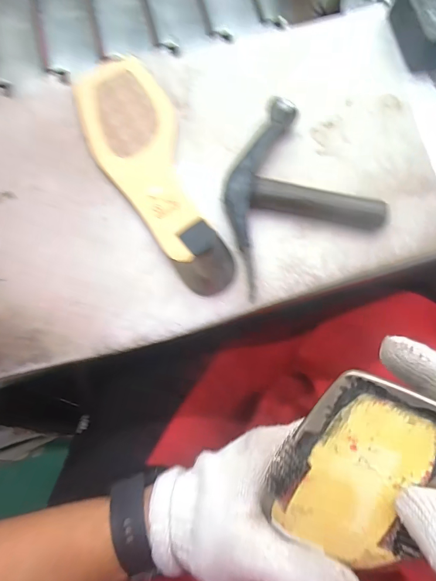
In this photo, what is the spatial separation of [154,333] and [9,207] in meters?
0.164

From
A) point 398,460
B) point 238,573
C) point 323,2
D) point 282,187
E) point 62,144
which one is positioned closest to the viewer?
point 398,460

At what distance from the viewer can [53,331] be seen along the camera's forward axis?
0.285 m

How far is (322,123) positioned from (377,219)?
0.107m

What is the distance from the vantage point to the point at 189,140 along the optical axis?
324 mm

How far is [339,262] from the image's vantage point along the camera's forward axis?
30.1 cm

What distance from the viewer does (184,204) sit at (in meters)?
0.309

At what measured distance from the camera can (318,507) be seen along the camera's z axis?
7.91 inches

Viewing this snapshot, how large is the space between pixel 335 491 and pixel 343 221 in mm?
200

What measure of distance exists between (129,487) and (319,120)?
1.115ft

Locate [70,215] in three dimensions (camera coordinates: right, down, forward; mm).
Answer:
(-124, -63, 308)

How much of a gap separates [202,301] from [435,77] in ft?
0.997

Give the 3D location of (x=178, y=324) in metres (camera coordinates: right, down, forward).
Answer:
(-0.032, 0.027, 0.292)

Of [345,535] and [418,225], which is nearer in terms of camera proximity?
[345,535]

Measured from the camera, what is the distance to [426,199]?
0.311 metres

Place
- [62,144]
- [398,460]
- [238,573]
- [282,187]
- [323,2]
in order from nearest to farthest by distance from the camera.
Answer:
1. [398,460]
2. [238,573]
3. [282,187]
4. [62,144]
5. [323,2]

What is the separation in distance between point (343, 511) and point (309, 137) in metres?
0.288

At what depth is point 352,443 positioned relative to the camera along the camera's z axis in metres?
0.193

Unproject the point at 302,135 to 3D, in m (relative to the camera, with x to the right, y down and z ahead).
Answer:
(0.076, -0.139, 0.328)

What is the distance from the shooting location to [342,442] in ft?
0.640

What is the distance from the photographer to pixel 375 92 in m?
0.341

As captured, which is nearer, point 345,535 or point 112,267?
point 345,535
